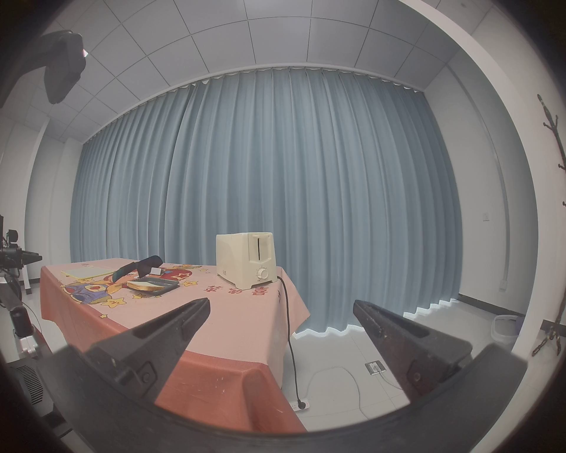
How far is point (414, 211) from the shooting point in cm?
102.3

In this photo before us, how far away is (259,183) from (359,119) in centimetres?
101.3

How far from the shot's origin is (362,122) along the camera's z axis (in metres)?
1.048

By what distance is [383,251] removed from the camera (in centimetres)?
107.3

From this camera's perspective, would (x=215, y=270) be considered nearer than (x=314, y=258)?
Yes

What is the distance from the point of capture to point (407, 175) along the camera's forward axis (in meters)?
1.030

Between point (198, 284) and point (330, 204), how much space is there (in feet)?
3.237

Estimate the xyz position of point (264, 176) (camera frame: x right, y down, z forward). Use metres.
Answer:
(-0.143, -0.389, 1.157)

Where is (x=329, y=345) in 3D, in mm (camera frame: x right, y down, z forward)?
(373, 962, 1018)

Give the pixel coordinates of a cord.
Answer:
[288,336]

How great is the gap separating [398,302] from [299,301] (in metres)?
1.116

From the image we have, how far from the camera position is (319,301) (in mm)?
1162

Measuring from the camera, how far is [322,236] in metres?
1.101

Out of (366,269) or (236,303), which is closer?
(236,303)

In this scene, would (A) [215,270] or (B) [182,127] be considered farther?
(B) [182,127]

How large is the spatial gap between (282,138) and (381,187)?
88.4cm

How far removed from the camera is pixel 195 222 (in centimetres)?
119.1

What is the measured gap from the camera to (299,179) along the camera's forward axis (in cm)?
110.2
